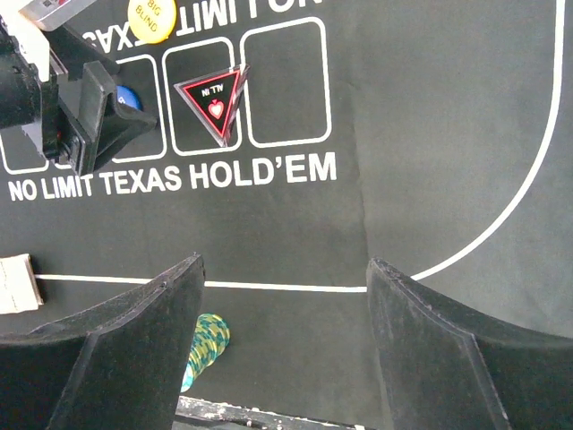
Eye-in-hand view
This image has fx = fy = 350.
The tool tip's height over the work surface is 149 millimeters.
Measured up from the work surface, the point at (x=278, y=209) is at 0 millimeters.
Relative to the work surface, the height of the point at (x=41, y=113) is 115 millimeters.
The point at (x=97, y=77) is 110 millimeters above the work surface.
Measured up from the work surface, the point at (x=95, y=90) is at 109 millimeters.
